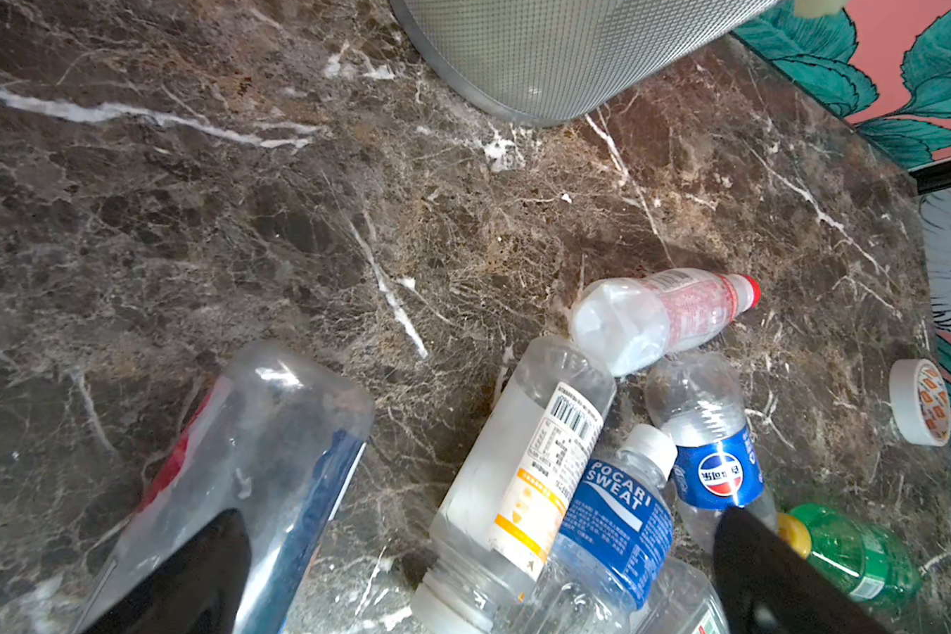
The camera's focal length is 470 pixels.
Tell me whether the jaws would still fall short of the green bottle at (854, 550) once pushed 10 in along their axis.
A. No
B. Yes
A
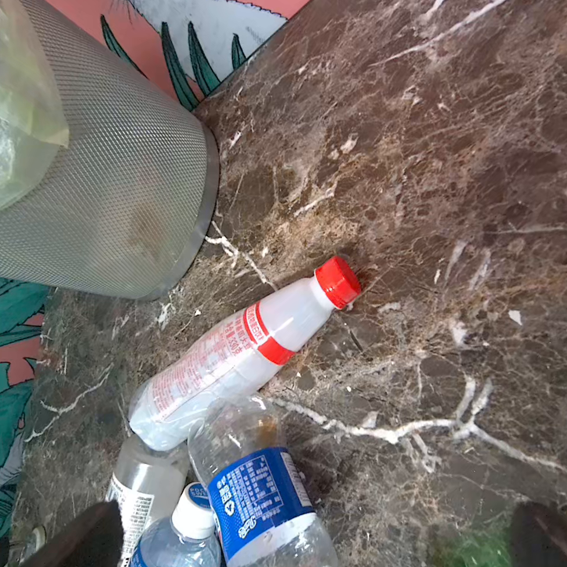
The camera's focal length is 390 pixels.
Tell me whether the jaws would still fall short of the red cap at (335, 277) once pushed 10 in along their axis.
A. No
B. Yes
A
